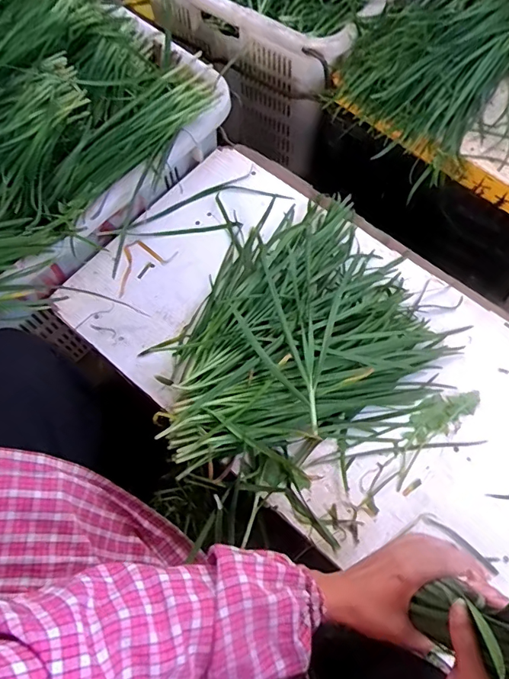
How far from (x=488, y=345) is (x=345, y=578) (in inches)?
14.33

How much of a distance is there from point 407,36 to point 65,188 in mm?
584

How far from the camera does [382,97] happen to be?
0.73 meters

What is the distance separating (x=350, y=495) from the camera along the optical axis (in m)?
0.54

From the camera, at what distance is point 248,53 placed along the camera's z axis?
2.676 ft

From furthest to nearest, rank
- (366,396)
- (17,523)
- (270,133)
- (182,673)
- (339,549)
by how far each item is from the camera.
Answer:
(270,133) > (366,396) > (339,549) > (17,523) > (182,673)

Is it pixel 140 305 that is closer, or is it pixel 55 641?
pixel 55 641

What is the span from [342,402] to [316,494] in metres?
0.11

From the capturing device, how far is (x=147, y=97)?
0.66 meters

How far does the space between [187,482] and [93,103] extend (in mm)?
592

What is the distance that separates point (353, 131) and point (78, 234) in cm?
46.9

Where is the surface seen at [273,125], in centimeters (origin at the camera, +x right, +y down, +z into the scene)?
(3.9, -43.0, 94.0)

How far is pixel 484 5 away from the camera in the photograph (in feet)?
2.41

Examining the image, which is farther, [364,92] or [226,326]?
[364,92]

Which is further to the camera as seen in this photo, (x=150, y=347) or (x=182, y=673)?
(x=150, y=347)

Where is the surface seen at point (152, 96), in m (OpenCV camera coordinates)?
(-0.143, -0.341, 0.656)

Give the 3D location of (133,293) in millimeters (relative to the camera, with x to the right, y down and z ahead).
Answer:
(-164, -63, 636)

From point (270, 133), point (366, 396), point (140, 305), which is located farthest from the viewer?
point (270, 133)

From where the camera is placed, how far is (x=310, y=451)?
0.56 metres

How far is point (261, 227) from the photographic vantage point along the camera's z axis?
678 mm

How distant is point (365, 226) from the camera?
676mm

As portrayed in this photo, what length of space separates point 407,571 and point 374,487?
0.519 ft

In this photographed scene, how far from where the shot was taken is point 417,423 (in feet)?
1.87
